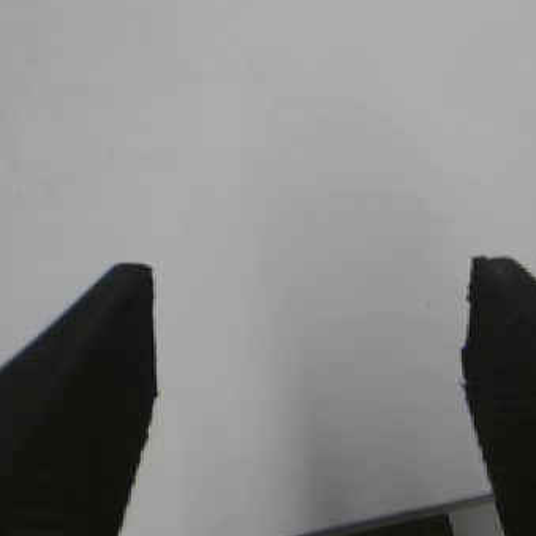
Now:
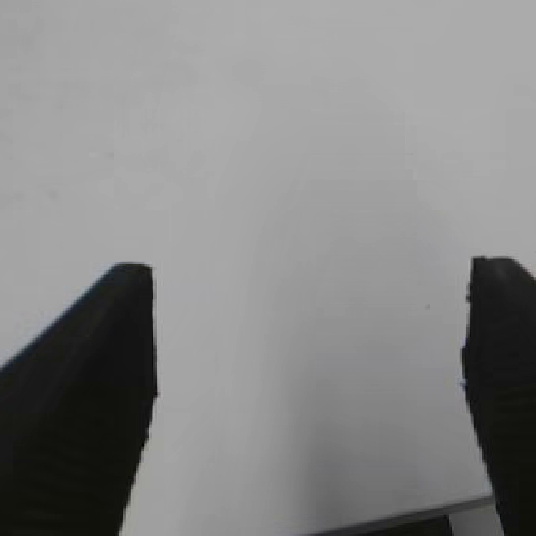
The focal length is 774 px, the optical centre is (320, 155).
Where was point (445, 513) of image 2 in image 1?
[444, 511]
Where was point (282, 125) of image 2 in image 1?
[283, 126]
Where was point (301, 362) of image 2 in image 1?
[301, 362]
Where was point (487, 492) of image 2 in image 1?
[487, 490]
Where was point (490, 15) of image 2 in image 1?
[491, 15]
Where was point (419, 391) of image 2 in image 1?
[419, 391]
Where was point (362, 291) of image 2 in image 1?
[363, 291]
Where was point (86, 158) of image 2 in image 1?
[88, 159]
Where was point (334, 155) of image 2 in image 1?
[335, 156]
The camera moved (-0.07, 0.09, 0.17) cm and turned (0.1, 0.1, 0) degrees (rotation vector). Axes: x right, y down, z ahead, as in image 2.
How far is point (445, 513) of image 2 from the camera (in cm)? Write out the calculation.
Same point in image 1: (444, 511)
Lens distortion: small
Corrected for the turn = (444, 511) rotated by (-0.1, -0.1, 0) degrees = (443, 513)
Shift in x = 443 - 445 = -2 px, too small to triangulate
Estimated depth ≈ 32.7 cm
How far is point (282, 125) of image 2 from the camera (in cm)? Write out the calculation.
Same point in image 1: (283, 126)
Lens distortion: small
Corrected for the turn = (283, 126) rotated by (-0.1, -0.1, 0) degrees = (282, 127)
Shift in y = 127 - 125 = 2 px, too small to triangulate
Estimated depth ≈ 45.1 cm
